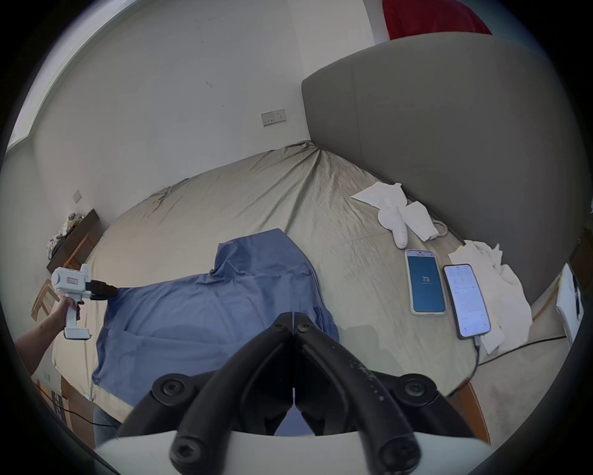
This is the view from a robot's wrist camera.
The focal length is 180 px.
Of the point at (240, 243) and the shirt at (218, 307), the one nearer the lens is the shirt at (218, 307).
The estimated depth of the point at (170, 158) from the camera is 41.1 inches.
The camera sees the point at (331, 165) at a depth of 30.5 inches.
